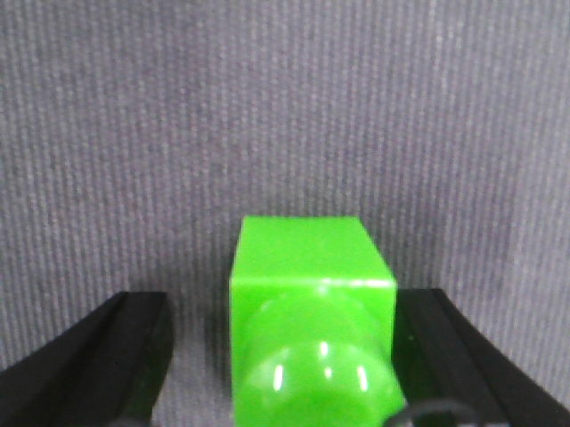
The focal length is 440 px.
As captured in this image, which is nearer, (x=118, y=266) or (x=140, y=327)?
(x=140, y=327)

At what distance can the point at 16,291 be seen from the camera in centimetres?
11.9

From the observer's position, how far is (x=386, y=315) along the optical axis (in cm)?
8.7

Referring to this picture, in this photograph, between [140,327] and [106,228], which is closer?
[140,327]

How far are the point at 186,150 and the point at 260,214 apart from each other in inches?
1.02

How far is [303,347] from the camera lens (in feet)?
0.241

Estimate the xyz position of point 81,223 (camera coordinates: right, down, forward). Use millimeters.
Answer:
(-49, 8, 115)

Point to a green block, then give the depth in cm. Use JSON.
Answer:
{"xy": [307, 268], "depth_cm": 9.0}

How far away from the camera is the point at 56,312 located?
0.396ft

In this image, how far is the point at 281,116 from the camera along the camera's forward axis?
107mm

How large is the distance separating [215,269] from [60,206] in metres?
0.043

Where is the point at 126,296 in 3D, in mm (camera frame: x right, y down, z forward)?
(-35, 25, 107)

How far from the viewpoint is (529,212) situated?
111 millimetres

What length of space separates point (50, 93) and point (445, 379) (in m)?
0.105

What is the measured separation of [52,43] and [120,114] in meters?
0.022

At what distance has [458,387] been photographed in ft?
0.243

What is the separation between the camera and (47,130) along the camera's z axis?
0.356 feet
